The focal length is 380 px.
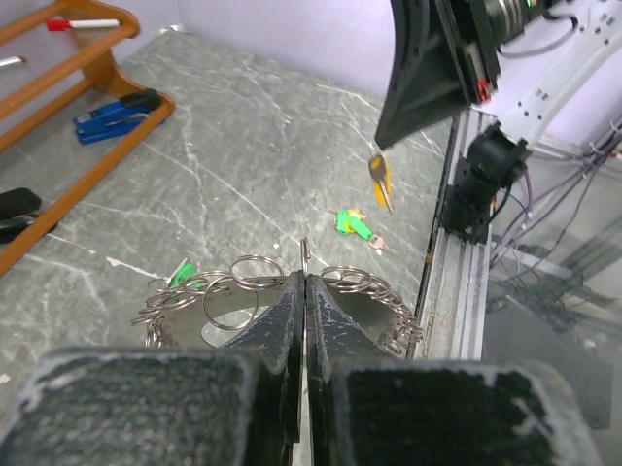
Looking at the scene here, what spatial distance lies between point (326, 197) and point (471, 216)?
24.5 cm

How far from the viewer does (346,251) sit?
1.936 ft

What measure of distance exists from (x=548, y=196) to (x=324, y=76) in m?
0.554

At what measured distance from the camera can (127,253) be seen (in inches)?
21.23

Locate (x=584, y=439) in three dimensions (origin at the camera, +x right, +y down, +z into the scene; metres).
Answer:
(0.022, 0.017, 0.031)

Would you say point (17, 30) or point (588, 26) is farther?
point (17, 30)

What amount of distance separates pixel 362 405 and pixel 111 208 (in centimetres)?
63.3

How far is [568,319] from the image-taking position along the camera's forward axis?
592 millimetres

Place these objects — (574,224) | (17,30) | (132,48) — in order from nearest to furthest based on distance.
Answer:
(17,30) < (574,224) < (132,48)

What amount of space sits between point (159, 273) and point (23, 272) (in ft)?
0.576

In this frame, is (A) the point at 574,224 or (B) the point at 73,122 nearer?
(B) the point at 73,122

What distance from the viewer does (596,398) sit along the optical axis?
525 mm

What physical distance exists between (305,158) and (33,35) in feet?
1.507

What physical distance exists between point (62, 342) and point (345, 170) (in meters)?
0.503

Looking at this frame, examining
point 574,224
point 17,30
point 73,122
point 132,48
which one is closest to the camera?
point 17,30

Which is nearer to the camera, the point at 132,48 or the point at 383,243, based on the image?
the point at 383,243

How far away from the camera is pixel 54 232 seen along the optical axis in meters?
0.544

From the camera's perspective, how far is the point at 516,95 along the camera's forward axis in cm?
81.8

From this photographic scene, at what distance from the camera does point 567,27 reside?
696 mm

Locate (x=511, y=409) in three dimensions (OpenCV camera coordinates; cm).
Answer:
(1.7, 1.5, 3.3)

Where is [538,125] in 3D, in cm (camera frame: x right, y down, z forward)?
(32.4, -15.6, 53.3)

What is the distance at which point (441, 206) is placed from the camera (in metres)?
0.681

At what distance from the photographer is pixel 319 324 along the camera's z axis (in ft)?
0.300
